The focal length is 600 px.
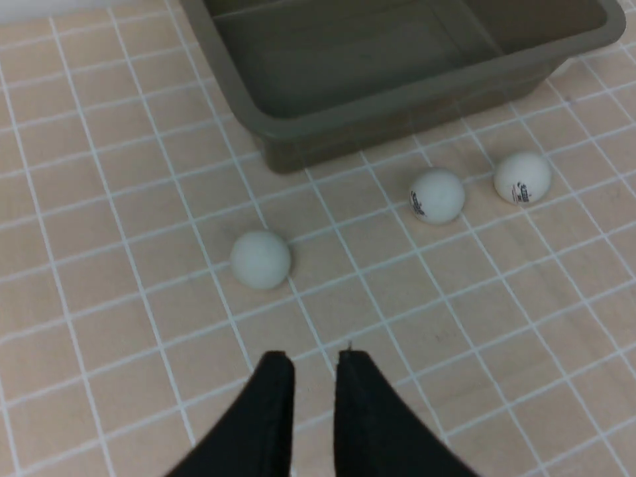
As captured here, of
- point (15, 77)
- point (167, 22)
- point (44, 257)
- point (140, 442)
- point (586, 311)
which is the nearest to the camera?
point (140, 442)

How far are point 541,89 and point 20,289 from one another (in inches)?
17.53

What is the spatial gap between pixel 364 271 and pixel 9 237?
24.4cm

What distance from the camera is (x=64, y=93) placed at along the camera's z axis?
1.519ft

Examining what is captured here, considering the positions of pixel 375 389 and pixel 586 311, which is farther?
pixel 586 311

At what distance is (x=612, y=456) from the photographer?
0.382 m

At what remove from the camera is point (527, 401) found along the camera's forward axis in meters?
0.393

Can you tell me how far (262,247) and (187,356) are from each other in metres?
0.084

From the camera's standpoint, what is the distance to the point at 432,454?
0.079m

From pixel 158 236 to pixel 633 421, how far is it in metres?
0.340

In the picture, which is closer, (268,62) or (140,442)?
(140,442)

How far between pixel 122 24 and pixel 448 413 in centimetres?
40.2

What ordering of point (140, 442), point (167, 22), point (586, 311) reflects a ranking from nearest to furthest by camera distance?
point (140, 442) → point (586, 311) → point (167, 22)

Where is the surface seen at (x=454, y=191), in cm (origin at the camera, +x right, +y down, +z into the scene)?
(9.5, -3.3, 42.1)

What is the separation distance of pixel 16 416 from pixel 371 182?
28.7cm

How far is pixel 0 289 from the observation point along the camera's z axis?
384 mm

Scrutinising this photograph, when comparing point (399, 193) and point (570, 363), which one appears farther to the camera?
point (399, 193)

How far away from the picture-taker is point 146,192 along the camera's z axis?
1.415 ft

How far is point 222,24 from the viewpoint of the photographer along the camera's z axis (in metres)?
0.515

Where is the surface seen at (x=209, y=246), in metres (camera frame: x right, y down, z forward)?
(-0.076, 0.005, 0.417)

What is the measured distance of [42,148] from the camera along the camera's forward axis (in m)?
0.438

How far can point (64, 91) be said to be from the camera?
46.5 centimetres

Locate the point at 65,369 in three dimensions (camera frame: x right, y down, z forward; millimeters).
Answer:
(-155, 81, 365)
